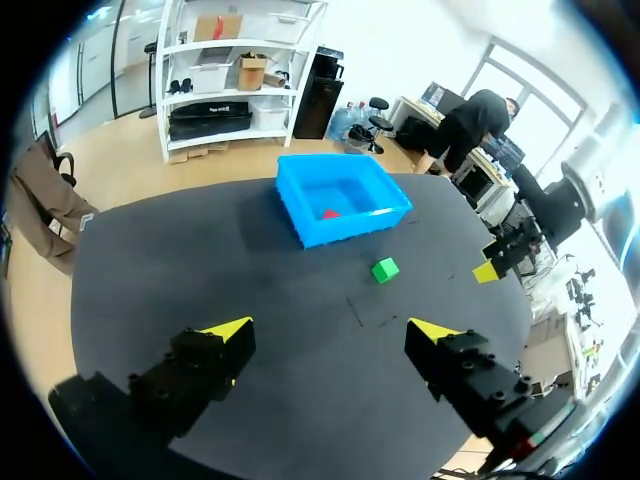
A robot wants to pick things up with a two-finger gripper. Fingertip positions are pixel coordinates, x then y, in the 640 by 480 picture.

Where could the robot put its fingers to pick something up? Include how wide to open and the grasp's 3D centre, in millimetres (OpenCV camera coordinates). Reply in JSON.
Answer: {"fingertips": [[380, 290], [385, 257]], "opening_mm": 71, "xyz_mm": [92, 50, 356]}

